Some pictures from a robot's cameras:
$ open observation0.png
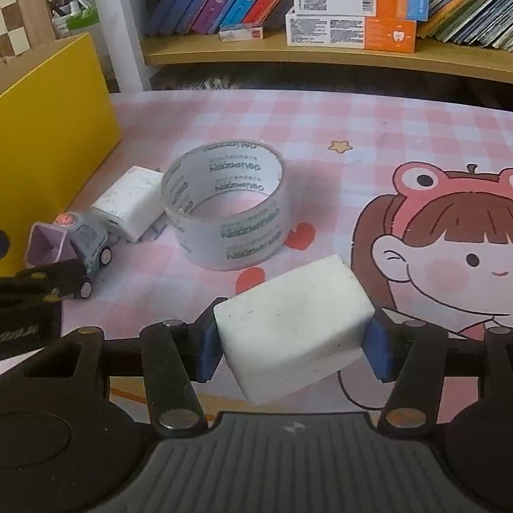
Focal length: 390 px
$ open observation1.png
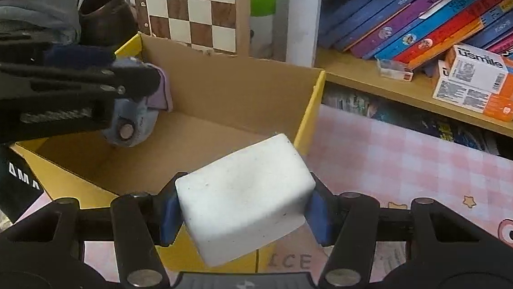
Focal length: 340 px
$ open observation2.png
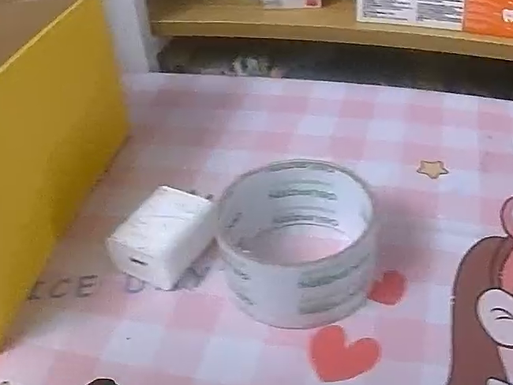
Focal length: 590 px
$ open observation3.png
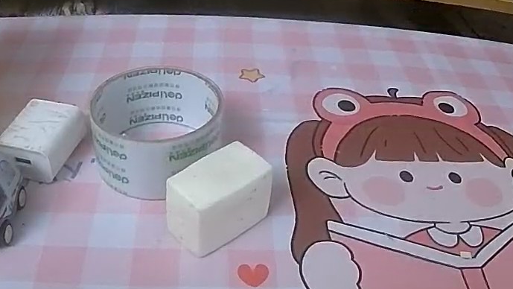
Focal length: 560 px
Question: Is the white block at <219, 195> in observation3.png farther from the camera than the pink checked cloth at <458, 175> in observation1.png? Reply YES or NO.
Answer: NO

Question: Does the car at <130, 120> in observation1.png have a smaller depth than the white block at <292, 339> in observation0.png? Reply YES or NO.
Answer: NO

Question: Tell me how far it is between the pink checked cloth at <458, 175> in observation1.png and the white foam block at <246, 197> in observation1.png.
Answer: 39.7cm

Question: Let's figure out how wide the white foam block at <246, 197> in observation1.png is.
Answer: 4.8cm

